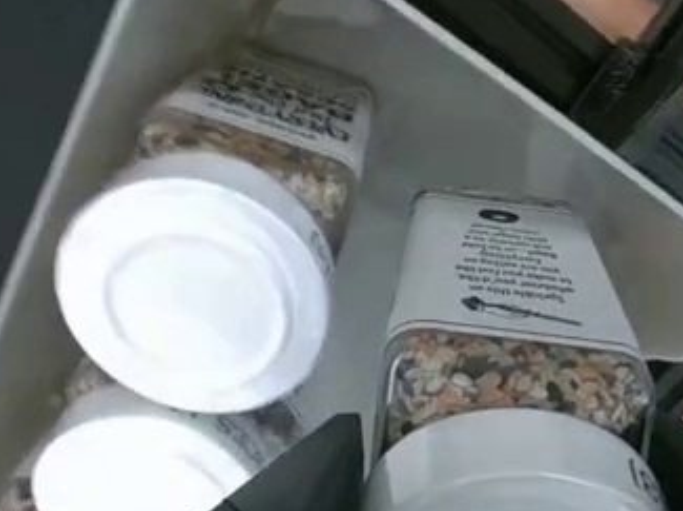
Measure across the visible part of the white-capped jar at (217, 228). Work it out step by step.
Physical size ≈ 4.1 cm
Opposite edges: (92, 200), (332, 254)
Size in the image = √((332 − 92)² + (254 − 200)²) = 246 px
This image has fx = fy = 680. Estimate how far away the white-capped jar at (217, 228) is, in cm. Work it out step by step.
Distance = focal length × physical size / size in the image = 680 × 4.1 / 246 = 11.3 cm
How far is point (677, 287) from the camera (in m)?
0.16
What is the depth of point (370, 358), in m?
0.24
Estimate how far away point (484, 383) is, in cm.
9.9
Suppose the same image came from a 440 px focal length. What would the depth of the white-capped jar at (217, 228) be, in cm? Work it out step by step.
Distance = focal length × physical size / size in the image = 440 × 4.1 / 246 = 7.3 cm
